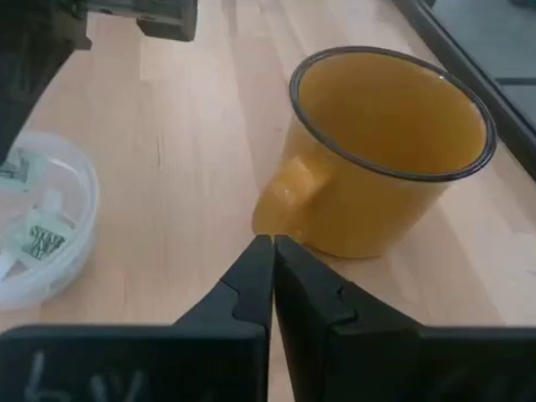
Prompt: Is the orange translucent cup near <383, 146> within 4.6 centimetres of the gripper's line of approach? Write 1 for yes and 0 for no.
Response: 0

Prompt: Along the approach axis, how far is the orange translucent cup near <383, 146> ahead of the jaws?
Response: Roughly 16.6 centimetres

